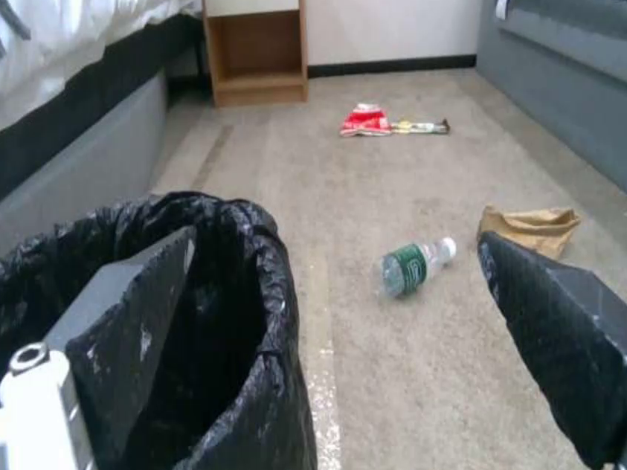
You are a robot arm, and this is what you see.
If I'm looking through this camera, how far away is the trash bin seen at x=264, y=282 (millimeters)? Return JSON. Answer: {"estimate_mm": 244}
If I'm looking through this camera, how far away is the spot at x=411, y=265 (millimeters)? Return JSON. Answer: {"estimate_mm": 619}
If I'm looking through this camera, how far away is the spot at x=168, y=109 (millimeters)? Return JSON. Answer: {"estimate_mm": 1543}
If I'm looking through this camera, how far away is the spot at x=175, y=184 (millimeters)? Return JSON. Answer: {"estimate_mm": 1023}
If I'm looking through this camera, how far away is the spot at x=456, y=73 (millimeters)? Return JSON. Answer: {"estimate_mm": 1686}
